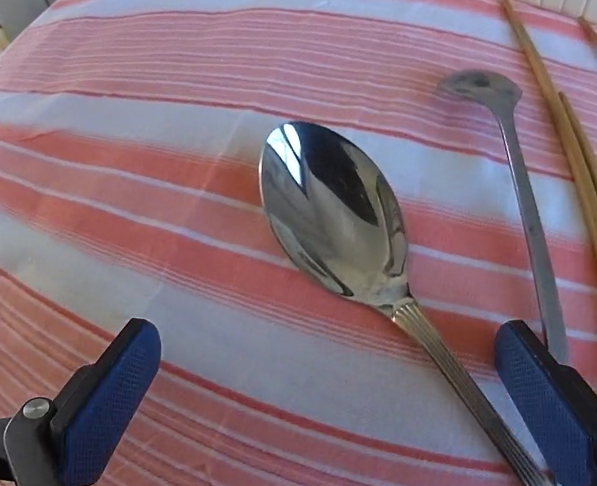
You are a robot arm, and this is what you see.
The distance between the camera and the large shiny spoon @ (337,215) comes out to 4.8 inches.
The distance between the camera and the smaller spoon @ (525,200) comes out to 5.0 inches.
The distance between the camera and the spot at (225,45) comes out to 7.6 inches.
The distance between the camera and the spot at (204,341) comes out to 4.8 inches.
The distance between the camera and the spot at (226,335) comes out to 4.8 inches.
